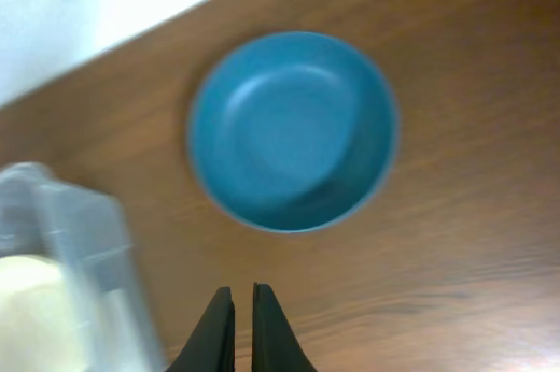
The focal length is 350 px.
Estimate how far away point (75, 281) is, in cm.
30.0
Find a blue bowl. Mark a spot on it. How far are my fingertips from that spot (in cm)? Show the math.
Where the fingertips would meet: at (234, 305), depth ≈ 9.5 cm
Blue bowl: at (294, 131), depth ≈ 39.1 cm
Ahead = object depth - fingertip depth = 39.1 - 9.5 = 29.6 cm
Right of the fingertips ≈ 6.7 cm
Down from the fingertips ≈ -8.6 cm
Distance = sqrt(ahead^2 + right^2 + down^2) = sqrt(29.6^2 + 6.7^2 + (-8.6)^2) = 31.5 cm
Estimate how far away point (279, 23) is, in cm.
41.3
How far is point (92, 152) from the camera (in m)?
0.46
